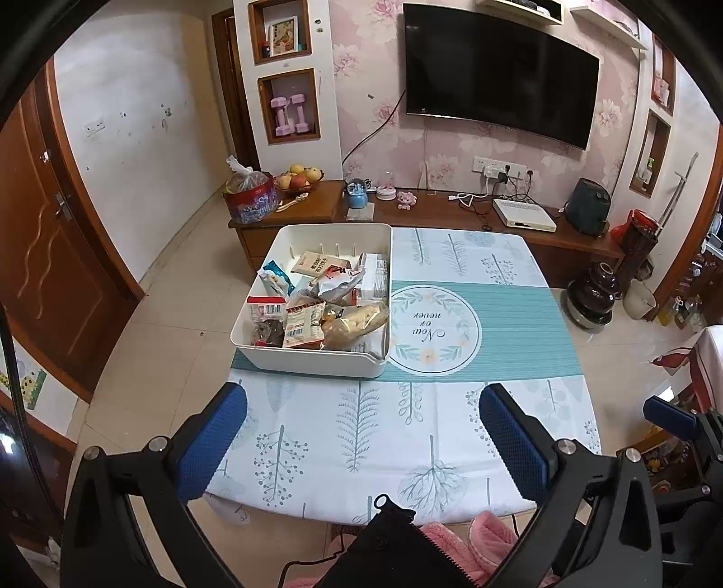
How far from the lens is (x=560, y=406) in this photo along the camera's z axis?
1.184 ft

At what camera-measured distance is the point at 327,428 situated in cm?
38.3

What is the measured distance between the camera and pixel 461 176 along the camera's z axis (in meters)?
1.38

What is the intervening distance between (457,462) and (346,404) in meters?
0.19

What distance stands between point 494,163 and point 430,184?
15.78 inches

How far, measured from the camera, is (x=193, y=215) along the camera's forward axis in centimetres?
210.9

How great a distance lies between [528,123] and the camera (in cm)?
100.8

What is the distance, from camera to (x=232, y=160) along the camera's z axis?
0.96m

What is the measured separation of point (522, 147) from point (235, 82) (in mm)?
2640

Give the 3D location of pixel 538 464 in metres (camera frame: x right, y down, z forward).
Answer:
(0.055, 0.048, 0.062)

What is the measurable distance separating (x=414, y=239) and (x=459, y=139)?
3.241ft

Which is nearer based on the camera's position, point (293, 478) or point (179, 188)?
point (293, 478)

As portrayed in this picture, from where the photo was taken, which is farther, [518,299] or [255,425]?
[518,299]

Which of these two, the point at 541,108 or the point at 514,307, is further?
the point at 541,108

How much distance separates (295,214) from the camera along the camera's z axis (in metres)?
1.13

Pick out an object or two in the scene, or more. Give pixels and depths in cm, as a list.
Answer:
- round emblem (429, 330): 48.8 cm
- wooden TV cabinet (452, 217): 126.6 cm
- white plastic bin (312, 360): 39.2 cm
- table (452, 434): 36.2 cm

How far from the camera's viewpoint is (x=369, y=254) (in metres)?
0.57

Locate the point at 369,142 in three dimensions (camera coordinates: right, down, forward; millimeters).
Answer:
(54, -875, 1303)
